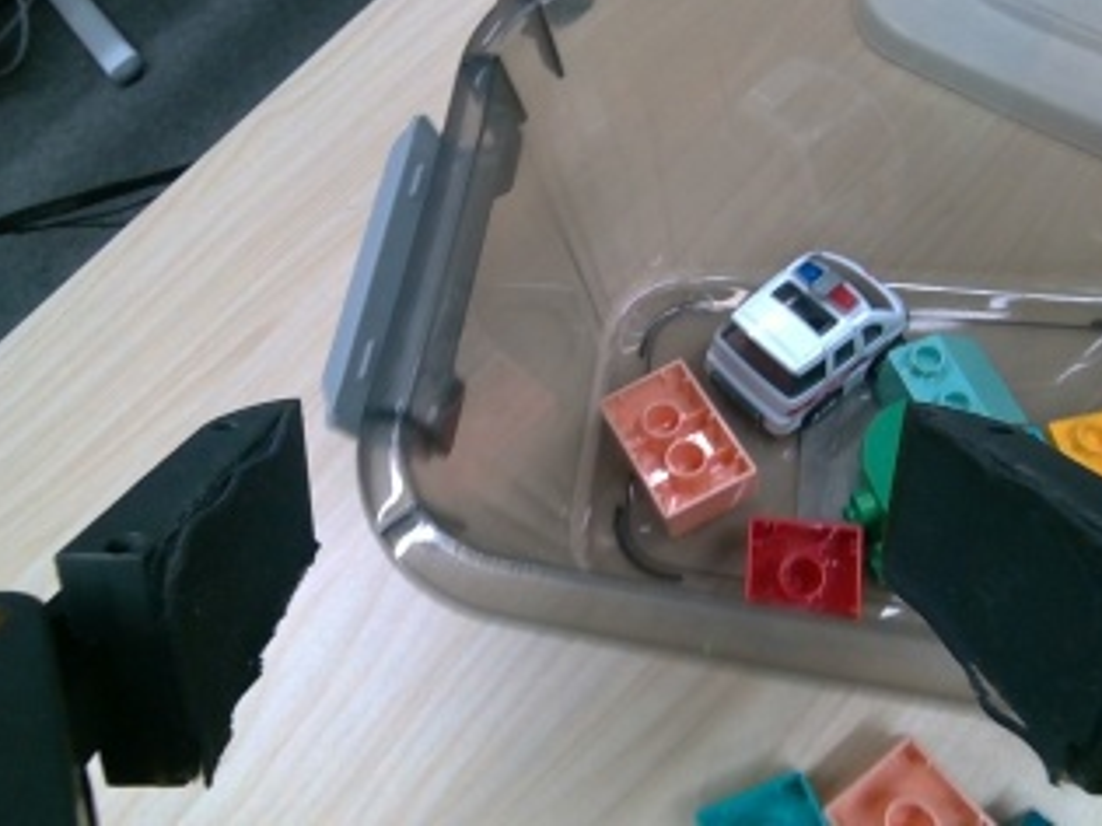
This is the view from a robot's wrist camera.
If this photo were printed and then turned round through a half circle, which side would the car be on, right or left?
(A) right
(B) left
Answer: B
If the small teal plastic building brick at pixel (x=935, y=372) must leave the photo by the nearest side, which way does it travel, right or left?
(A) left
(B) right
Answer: B
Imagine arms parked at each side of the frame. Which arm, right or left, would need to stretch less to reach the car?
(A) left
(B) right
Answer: B
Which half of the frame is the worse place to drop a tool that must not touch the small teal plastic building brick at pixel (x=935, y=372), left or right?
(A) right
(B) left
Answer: A
